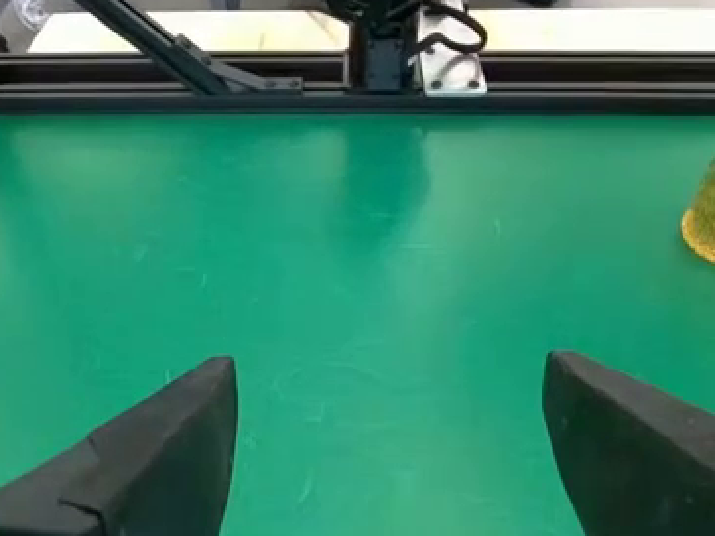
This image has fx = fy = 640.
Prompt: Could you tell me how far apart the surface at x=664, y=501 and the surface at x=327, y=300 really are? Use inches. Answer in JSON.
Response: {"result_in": 13.5}

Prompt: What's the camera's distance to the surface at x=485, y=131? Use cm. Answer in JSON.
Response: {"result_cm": 53.7}

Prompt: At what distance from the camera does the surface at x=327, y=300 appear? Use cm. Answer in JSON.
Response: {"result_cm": 41.4}

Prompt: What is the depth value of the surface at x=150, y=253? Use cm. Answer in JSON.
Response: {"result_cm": 43.9}

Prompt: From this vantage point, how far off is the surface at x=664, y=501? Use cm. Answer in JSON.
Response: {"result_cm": 7.5}

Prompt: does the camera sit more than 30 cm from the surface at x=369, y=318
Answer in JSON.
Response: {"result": true}

